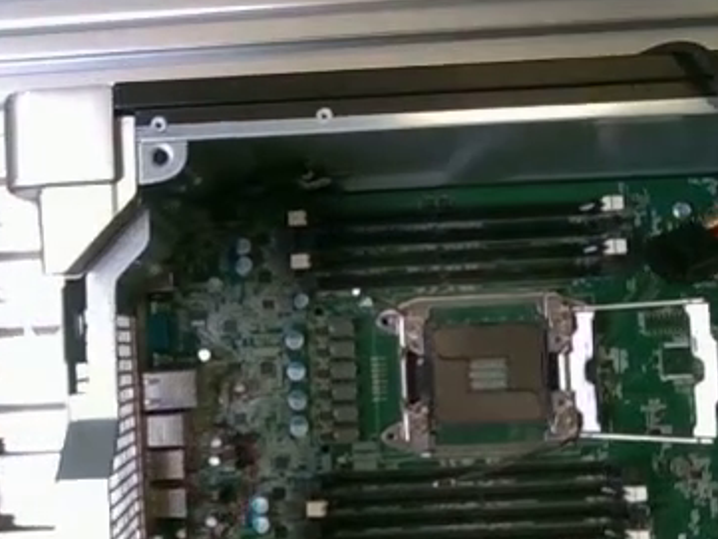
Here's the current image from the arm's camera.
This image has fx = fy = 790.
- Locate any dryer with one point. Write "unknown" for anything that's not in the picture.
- unknown
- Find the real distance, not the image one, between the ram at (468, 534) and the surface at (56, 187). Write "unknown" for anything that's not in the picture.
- 25.6 centimeters
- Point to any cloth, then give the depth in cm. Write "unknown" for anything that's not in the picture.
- unknown
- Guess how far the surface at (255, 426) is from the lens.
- 37.6 centimeters
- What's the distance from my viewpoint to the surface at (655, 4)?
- 42.9 centimeters
